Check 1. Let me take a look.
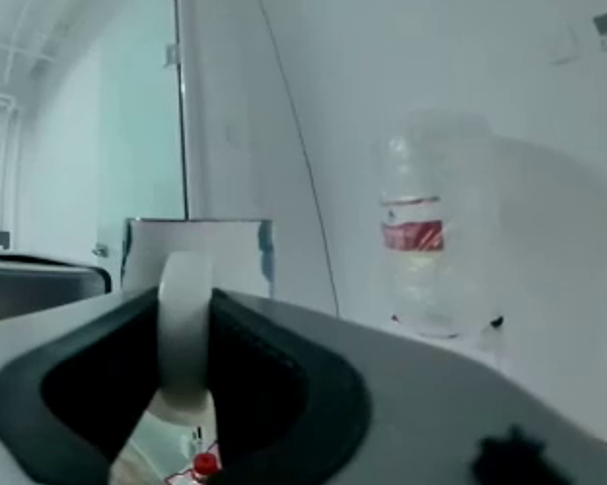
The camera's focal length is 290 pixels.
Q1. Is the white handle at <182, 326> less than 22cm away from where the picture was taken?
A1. yes

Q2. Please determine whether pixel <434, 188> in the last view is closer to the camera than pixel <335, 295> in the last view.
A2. yes

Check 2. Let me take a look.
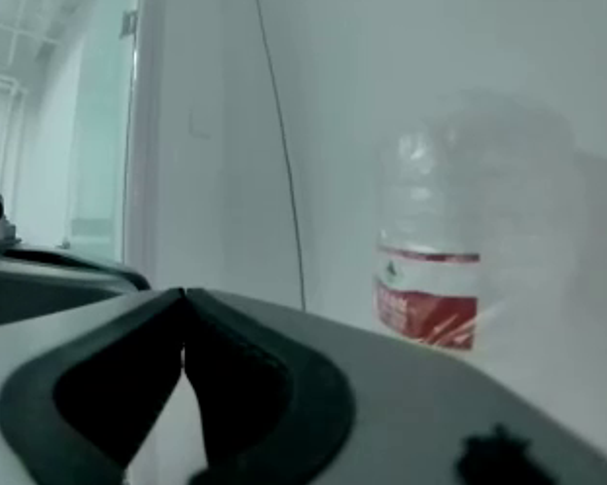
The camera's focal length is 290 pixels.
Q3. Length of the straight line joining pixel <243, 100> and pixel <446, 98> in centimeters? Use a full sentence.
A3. The actual distance between pixel <243, 100> and pixel <446, 98> is close to 48.2cm.

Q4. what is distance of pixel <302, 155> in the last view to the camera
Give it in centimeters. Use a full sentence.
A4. Seen from the camera, pixel <302, 155> in the last view lies at a depth of 65.2cm.

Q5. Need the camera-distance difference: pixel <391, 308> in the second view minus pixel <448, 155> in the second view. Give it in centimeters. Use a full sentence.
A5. Depth-wise, pixel <391, 308> in the second view exceeds pixel <448, 155> in the second view by 7.1cm.

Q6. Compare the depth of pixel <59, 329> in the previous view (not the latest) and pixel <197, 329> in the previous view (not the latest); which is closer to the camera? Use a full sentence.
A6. Looking at pixel <59, 329> in the previous view (not the latest) and pixel <197, 329> in the previous view (not the latest), what sits nearer the lens is pixel <59, 329> in the previous view (not the latest).

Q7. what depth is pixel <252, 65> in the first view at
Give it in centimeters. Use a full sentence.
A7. The camera is separated from pixel <252, 65> in the first view by 95.4cm.

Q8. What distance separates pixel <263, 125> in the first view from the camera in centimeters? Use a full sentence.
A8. The camera depth at pixel <263, 125> in the first view is 97.2cm.

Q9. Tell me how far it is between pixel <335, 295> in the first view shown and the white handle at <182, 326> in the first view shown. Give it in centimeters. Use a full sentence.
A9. The vector from pixel <335, 295> in the first view shown to the white handle at <182, 326> in the first view shown has a length of 87.3cm.

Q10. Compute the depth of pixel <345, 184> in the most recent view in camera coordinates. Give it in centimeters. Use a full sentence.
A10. Pixel <345, 184> in the most recent view appears at a camera distance of 61.8cm.

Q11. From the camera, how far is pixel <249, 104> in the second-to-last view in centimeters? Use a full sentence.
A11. Pixel <249, 104> in the second-to-last view appears at a camera distance of 97.9cm.

